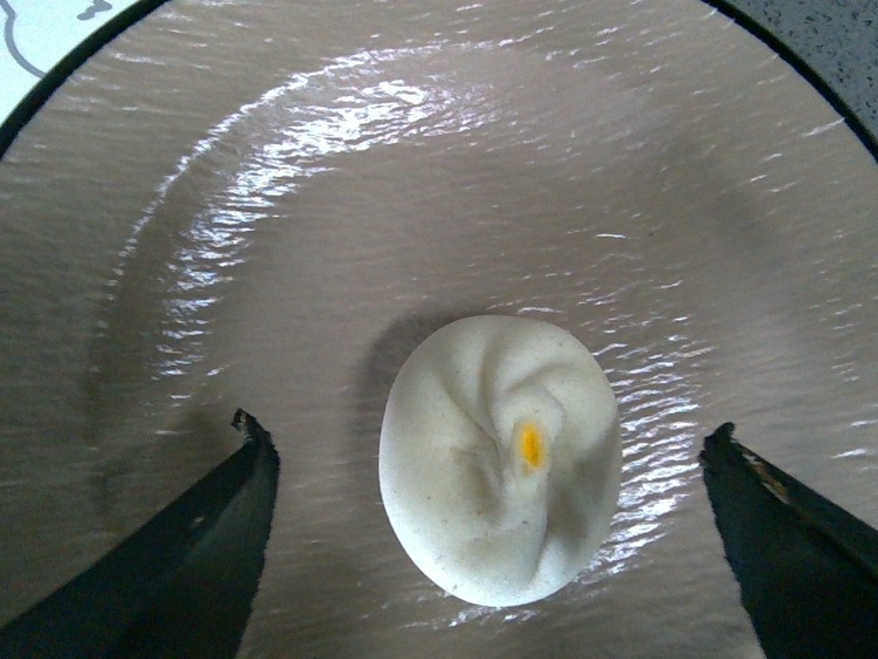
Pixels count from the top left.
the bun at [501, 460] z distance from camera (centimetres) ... 10
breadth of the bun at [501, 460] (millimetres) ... 47
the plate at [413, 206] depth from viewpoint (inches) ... 5
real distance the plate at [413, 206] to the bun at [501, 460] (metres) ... 0.06
